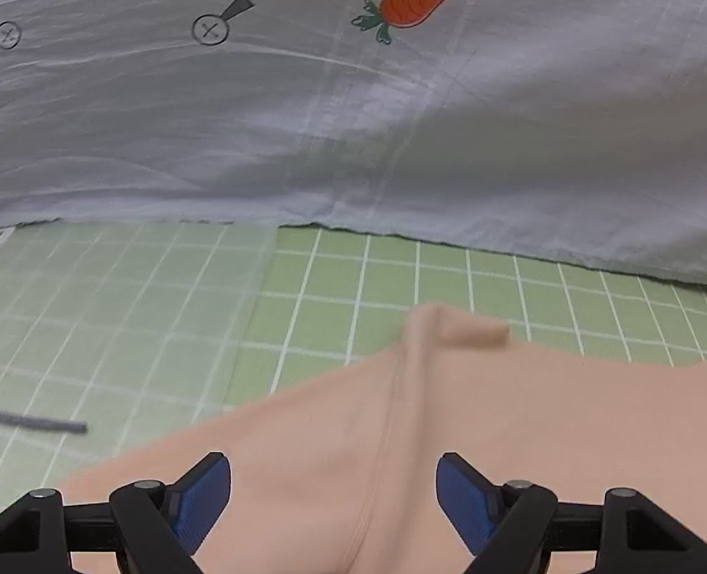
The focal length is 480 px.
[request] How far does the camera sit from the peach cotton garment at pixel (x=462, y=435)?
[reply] 242 millimetres.
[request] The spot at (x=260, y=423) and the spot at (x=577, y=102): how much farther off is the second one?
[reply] 47 millimetres.
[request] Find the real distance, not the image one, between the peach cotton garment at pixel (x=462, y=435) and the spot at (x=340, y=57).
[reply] 266 millimetres.
